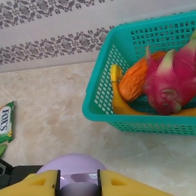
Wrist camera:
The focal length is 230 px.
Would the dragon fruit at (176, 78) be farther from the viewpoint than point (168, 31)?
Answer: no
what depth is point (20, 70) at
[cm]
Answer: 79.7 cm
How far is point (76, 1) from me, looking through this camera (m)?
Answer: 0.526 m
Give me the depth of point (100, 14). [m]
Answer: 0.541 m
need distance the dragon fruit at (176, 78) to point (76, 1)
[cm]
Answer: 29.3 cm
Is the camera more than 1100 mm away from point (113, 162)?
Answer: no
